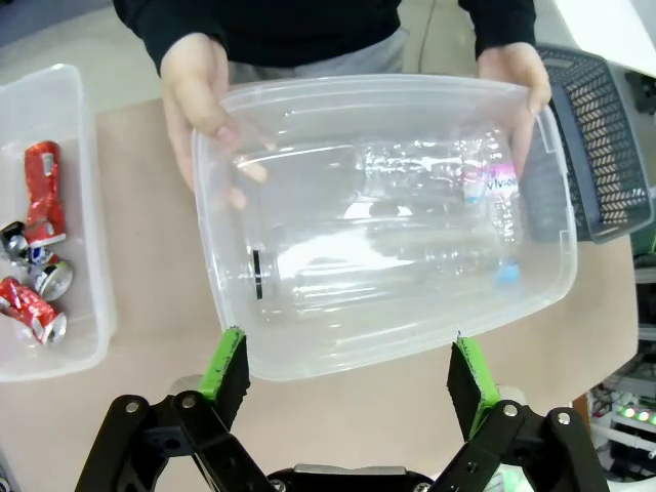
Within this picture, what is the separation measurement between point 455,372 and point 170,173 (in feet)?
1.28

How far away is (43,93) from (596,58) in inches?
32.35

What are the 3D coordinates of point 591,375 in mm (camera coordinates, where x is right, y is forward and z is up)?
(457, 504, -215)

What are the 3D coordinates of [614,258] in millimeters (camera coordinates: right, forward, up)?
(510, 525, -13)

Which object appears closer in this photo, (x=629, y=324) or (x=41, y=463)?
(x=41, y=463)

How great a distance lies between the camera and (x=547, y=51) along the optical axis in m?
0.44

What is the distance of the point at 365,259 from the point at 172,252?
0.727 ft

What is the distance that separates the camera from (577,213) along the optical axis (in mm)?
446

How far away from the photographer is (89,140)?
1.149ft

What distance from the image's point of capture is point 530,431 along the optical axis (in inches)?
3.35

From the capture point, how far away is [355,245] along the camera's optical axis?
1.140 feet

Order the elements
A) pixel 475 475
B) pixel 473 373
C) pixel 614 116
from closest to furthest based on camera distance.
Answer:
1. pixel 475 475
2. pixel 473 373
3. pixel 614 116

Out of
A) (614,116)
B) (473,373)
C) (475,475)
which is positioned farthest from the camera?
(614,116)

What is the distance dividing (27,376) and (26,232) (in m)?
0.17

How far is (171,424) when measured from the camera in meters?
0.09

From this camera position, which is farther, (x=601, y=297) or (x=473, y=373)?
(x=601, y=297)

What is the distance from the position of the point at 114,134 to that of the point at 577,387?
790 millimetres

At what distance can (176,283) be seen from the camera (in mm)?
403

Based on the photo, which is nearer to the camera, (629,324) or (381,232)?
(381,232)

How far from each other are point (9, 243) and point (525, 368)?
715 mm

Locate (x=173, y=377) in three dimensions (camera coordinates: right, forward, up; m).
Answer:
(-0.182, 0.395, -0.149)

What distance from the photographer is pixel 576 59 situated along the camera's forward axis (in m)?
0.46

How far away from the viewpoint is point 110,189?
39.4 centimetres
